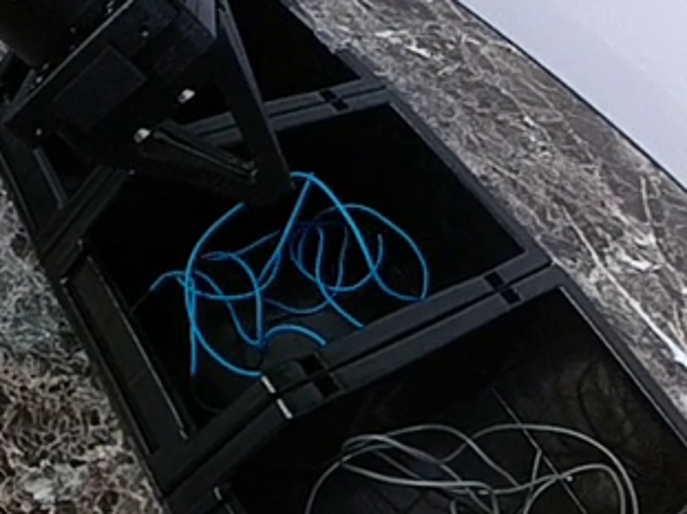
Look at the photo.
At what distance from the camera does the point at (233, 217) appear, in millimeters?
Looks like 353 millimeters.
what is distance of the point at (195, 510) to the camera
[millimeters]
I'd estimate 251 millimeters.
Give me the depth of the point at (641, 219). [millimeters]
477 millimeters.
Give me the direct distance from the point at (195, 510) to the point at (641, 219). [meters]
About 0.354 meters apart.
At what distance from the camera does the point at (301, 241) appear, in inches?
Around 14.5 inches.
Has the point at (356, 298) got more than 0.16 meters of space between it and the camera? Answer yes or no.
Yes
